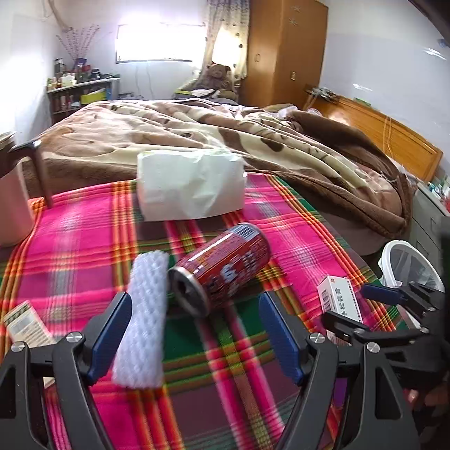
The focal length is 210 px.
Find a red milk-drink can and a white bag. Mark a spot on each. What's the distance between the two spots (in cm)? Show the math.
Red milk-drink can: at (208, 275), depth ≈ 15.1 cm
White bag: at (200, 183), depth ≈ 24.9 cm
Gap across the image ≈ 9.2 cm
Depth gap = 24.9 − 15.1 = 9.8 cm
Straight-line distance = √(gap across the image² + depth gap²) = √(9.2² + 9.8²) = 13.4 cm
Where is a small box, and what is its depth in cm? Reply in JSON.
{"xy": [336, 296], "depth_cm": 16.8}
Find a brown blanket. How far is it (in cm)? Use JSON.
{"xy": [96, 146], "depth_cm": 51.9}
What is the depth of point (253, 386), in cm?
13.2
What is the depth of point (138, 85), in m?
1.914
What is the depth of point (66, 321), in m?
0.154
